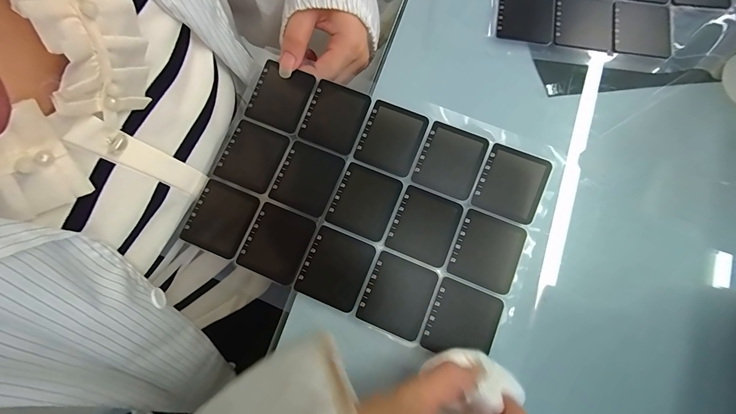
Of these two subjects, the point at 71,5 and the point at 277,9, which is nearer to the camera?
the point at 71,5

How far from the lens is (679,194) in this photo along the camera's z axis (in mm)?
344

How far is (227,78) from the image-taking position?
28.4cm

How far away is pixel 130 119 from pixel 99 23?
6.2 cm

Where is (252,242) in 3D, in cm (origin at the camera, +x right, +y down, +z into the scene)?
(-9.5, 2.9, 25.7)

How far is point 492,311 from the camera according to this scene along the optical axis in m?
0.239

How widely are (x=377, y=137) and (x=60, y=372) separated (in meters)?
0.272

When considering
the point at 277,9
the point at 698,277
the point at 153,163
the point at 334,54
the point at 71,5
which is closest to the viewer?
the point at 71,5

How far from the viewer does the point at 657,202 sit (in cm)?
37.0

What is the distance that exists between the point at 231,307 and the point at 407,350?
207mm

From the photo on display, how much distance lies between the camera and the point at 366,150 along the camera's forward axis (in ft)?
0.880

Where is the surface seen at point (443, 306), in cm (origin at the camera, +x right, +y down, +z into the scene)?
(5.8, 7.7, 24.1)

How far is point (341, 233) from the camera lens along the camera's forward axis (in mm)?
255

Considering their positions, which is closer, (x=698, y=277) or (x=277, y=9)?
(x=277, y=9)

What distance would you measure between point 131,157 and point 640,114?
1.646 ft

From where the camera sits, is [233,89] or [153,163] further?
[233,89]

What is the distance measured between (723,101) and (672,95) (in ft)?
0.133

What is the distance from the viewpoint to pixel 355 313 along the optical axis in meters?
0.242

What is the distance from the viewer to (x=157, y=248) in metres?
0.248

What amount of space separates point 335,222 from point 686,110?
0.357 metres

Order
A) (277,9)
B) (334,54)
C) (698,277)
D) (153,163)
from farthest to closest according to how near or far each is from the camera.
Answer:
(698,277) > (277,9) > (334,54) > (153,163)

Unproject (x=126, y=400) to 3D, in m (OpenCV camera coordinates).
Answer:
(-0.203, 0.162, 0.262)

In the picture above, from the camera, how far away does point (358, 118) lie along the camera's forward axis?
272mm
